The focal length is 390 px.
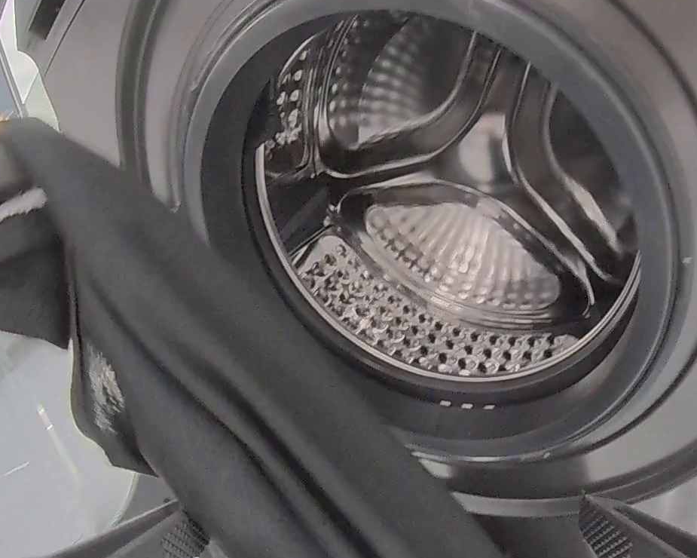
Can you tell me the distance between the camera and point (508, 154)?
0.416 meters

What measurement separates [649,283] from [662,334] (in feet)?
0.095

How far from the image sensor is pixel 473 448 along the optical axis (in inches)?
10.42

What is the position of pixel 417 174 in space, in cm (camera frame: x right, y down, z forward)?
(8.8, -13.7, 49.7)

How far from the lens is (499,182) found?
440 millimetres

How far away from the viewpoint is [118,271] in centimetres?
8.6

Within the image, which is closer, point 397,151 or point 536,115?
point 536,115

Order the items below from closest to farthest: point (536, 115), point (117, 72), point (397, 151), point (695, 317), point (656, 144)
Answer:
point (656, 144) < point (695, 317) < point (117, 72) < point (536, 115) < point (397, 151)

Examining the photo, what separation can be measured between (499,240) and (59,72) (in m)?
0.517

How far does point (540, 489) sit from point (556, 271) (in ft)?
1.000

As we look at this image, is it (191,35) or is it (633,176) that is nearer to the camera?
(633,176)

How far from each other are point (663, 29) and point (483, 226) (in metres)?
0.394

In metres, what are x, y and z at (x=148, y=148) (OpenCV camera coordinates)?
(-0.155, -0.102, 0.283)

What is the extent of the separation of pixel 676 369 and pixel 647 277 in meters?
0.057

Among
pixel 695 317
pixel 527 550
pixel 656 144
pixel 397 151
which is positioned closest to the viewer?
pixel 656 144

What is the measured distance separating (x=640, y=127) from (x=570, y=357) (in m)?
0.195

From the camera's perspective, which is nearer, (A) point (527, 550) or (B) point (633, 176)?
(B) point (633, 176)

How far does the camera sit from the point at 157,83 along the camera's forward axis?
24.3 cm

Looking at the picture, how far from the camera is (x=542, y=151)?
0.395m

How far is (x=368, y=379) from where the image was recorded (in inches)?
14.34

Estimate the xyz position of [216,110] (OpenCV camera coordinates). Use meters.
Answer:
(-0.081, -0.103, 0.226)

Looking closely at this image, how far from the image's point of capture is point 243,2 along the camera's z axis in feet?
0.600

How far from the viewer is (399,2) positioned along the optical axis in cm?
14.2
